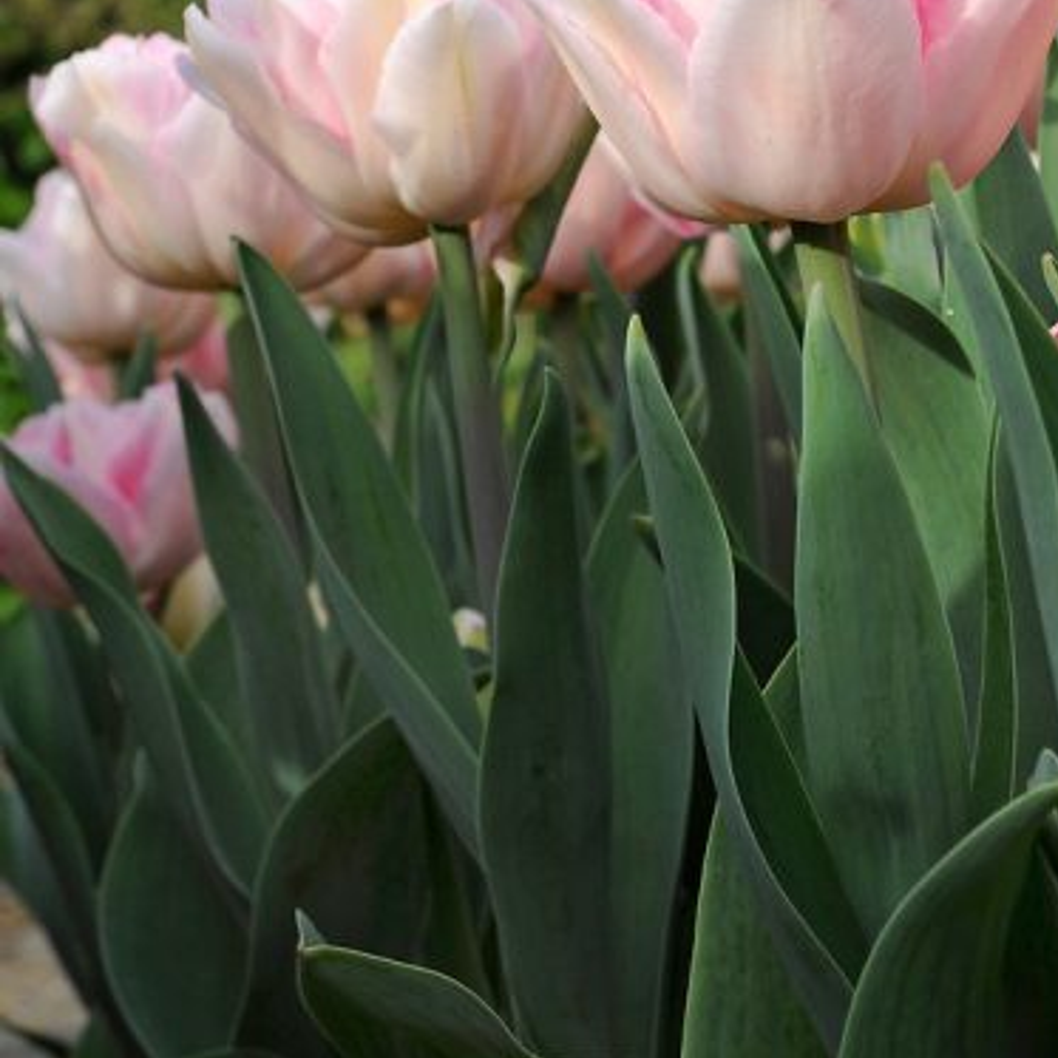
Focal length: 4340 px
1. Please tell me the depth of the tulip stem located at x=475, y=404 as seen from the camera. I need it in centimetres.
Around 83.1 centimetres
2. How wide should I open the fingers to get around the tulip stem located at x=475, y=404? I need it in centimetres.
Around 0.9 centimetres
